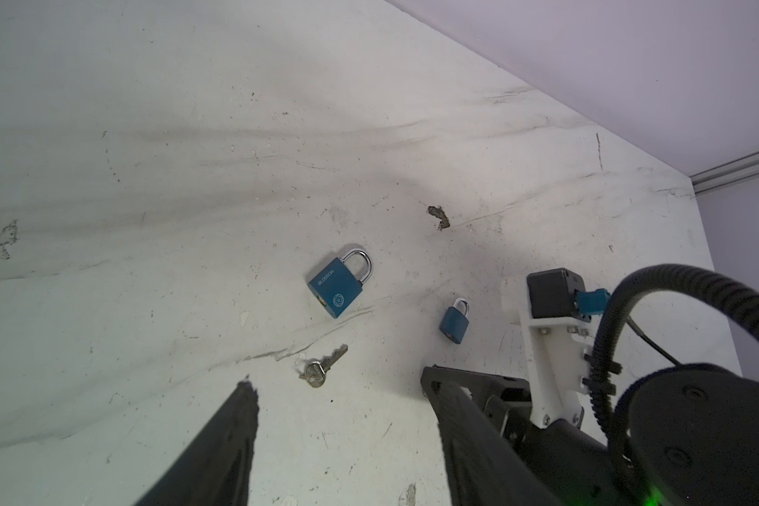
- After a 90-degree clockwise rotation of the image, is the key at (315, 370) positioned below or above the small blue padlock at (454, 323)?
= above
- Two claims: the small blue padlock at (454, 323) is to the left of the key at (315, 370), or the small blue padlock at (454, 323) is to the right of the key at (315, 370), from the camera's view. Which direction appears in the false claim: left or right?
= left
